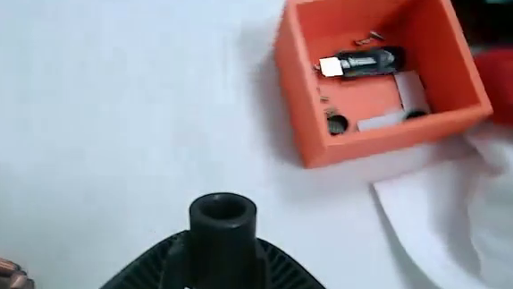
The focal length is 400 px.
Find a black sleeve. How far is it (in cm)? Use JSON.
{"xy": [222, 275], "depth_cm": 12.3}
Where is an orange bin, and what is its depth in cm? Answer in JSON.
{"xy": [388, 136], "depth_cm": 23.0}
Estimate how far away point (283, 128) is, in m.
0.278
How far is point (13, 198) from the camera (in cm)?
26.4
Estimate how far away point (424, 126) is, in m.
0.230
